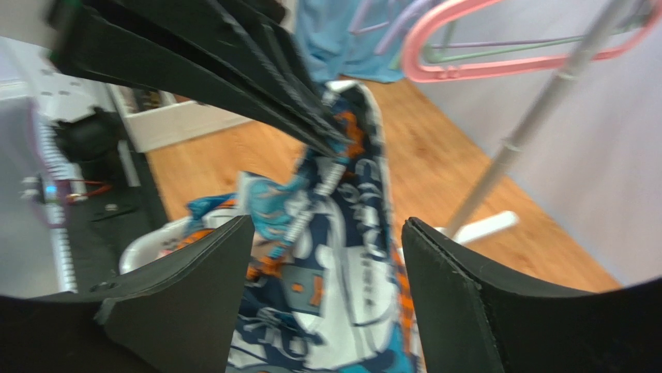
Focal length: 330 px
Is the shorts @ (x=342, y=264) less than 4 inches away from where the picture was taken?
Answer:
No.
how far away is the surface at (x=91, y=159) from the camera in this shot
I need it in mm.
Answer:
~517 millimetres.
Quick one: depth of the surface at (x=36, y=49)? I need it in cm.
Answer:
~40.0 centimetres.
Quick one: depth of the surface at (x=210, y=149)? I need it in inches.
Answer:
~26.4 inches.
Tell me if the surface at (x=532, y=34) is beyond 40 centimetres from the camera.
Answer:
Yes.
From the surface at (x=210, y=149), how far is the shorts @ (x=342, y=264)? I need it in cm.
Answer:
~53.4 centimetres.
